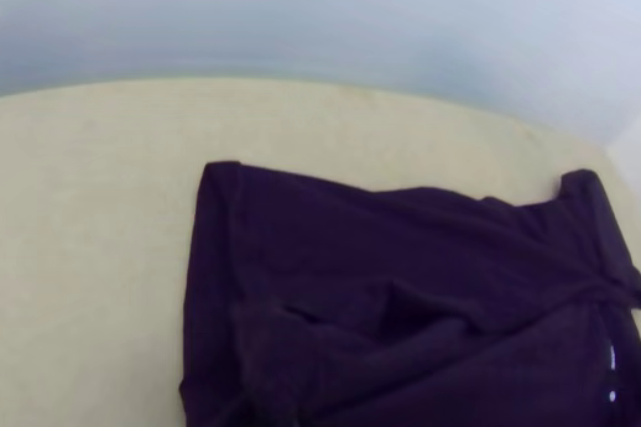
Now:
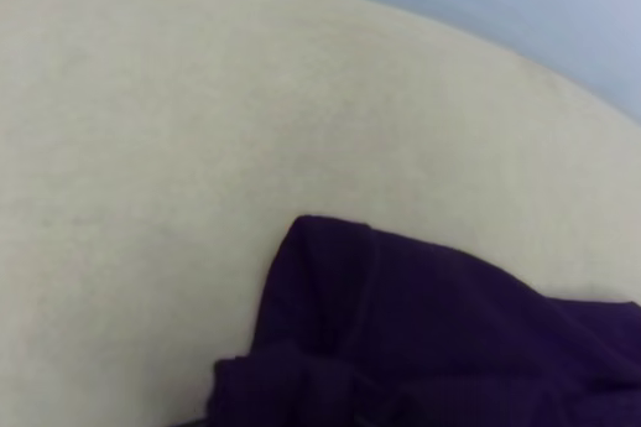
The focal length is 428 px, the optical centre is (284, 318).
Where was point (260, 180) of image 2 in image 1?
[188, 164]
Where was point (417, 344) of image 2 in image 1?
[273, 208]
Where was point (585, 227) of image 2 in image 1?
[400, 164]
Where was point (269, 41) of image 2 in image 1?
[185, 107]
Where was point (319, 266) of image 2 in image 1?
[220, 188]
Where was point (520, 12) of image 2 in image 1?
[354, 60]
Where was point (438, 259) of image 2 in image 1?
[279, 175]
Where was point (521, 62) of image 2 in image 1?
[341, 88]
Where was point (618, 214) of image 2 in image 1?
[432, 156]
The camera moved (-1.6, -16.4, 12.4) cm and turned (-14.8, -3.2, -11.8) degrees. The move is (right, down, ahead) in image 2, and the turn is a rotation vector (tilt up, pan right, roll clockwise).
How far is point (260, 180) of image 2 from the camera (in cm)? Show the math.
Match in image 1: (188, 164)
Lens distortion: too large to triangulate
Depth ~ 16.6 cm
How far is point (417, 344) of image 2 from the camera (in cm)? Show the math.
Match in image 1: (273, 208)
Lens distortion: small
With the camera's turn undone = (273, 208) rotated by (14.8, 3.2, 11.8) degrees = (335, 82)
Shift in y = 82 - 344 = -262 px
Pixels from centre = 82 - 318 = -236 px
Depth = (focal length * move down - pixels from centre * move ahead) / shift = (428 * (-16.4) - (-236) * 12.4) / (-262) = (-7019.2 - (-2926.4)) / (-262) = -4092.8 / (-262) = 15.6 cm
